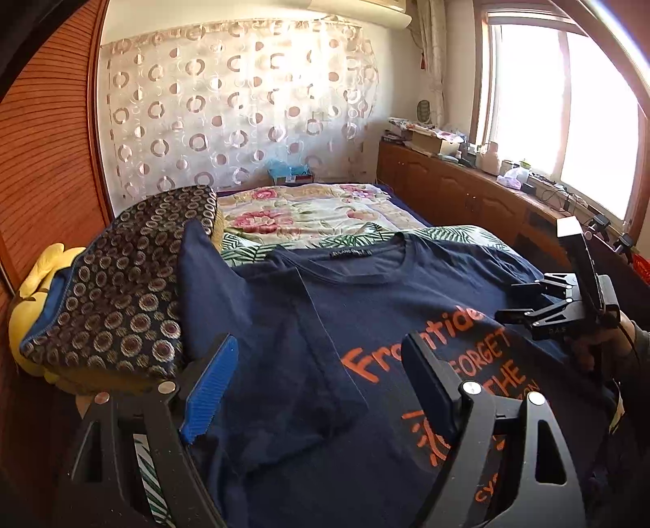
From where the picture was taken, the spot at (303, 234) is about 93.4 centimeters away.
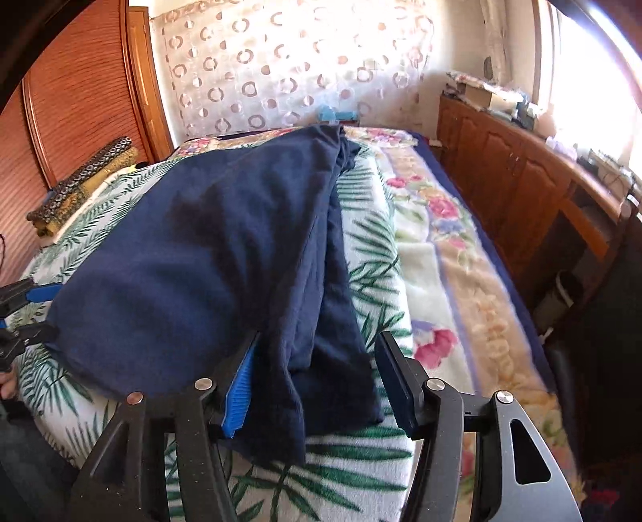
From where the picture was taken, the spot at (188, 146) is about 119.9 centimeters away.
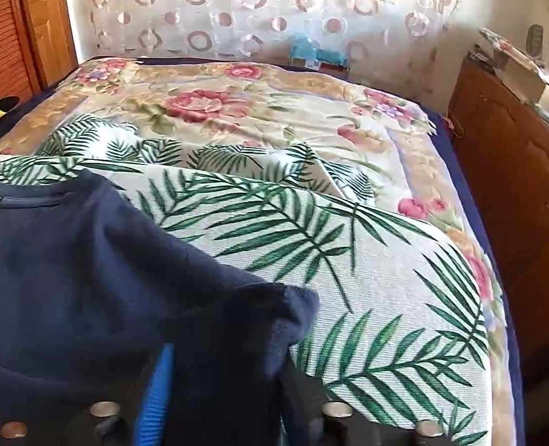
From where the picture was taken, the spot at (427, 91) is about 157.4 centimeters away.
